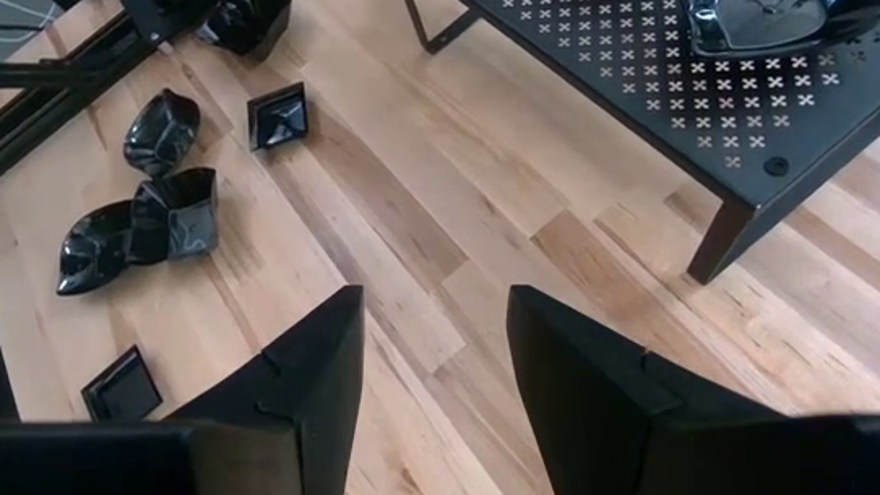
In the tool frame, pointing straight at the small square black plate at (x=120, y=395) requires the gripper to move down.
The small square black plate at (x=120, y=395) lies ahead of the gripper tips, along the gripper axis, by 26.8 cm.
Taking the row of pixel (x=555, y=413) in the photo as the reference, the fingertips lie above it.
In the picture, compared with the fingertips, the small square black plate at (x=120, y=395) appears lower.
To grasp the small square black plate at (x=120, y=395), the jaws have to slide left.
